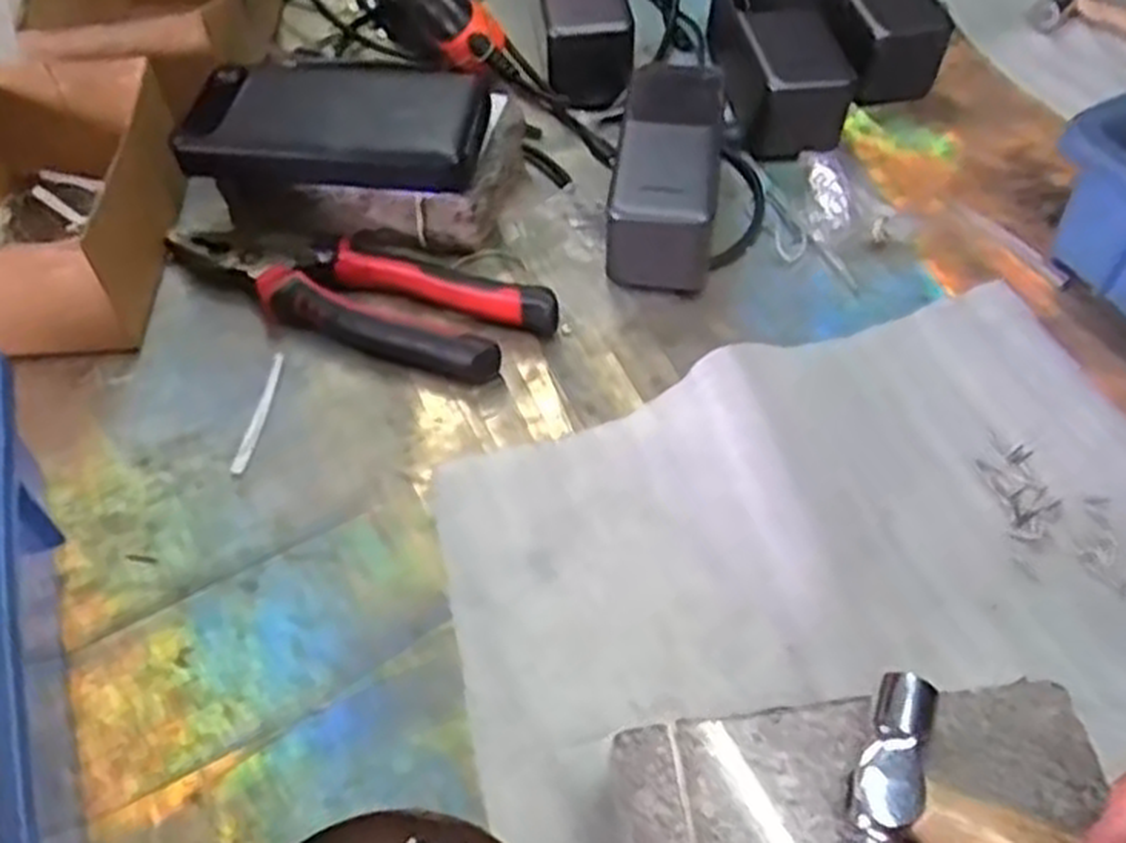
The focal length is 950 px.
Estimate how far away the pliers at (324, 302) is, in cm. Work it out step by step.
Edge pixels: (167, 238), (557, 330)
Actual size across the line of sight ≈ 20.9 cm
Apparent size = √((557 − 167)² + (330 − 238)²) = 401 px
Depth = focal length × actual size ÷ apparent size = 950 × 20.9 ÷ 401 = 49.5 cm
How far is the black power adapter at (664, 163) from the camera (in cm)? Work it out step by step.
Edge pixels: (678, 64), (652, 290)
Actual size across the line of sight ≈ 12.4 cm
Apparent size = √((678 − 652)² + (290 − 64)²) = 227 px
Depth = focal length × actual size ÷ apparent size = 950 × 12.4 ÷ 227 = 51.9 cm
